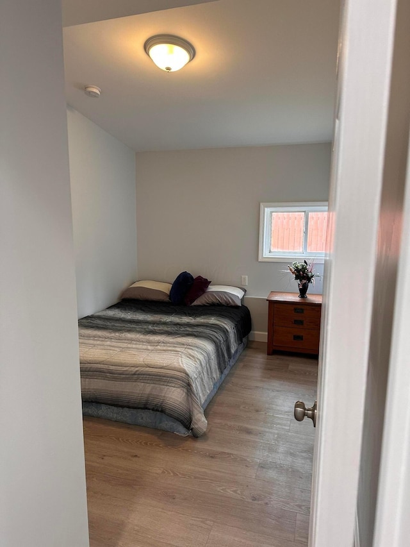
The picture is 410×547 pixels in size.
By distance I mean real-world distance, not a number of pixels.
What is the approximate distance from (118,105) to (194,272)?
2.16 metres

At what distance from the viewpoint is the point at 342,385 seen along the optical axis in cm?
32

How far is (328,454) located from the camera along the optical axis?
1.13ft

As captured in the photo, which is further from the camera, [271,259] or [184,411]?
[271,259]

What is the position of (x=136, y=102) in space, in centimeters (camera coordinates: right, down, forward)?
(-61, -150, 281)

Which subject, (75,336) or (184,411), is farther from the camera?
(184,411)

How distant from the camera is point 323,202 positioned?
3711mm

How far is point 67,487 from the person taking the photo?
1.10 meters

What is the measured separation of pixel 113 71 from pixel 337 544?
8.99ft

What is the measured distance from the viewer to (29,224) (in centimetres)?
91

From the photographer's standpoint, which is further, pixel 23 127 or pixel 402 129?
pixel 23 127

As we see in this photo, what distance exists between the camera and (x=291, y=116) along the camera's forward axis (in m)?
3.02

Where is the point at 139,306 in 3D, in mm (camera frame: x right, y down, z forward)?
(-783, 393, 3848)

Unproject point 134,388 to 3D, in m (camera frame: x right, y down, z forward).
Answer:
(-0.48, 0.78, 2.17)

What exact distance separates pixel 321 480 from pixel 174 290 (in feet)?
12.0

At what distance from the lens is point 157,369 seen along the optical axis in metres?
2.19

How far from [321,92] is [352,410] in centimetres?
284

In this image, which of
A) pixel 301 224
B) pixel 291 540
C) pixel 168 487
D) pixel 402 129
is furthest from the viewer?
pixel 301 224

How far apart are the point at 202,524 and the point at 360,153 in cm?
178

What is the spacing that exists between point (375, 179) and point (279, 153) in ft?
12.7

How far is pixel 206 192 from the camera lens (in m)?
4.12

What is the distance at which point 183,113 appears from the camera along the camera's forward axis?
119 inches

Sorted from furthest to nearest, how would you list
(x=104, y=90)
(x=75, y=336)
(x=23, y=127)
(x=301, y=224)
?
1. (x=301, y=224)
2. (x=104, y=90)
3. (x=75, y=336)
4. (x=23, y=127)
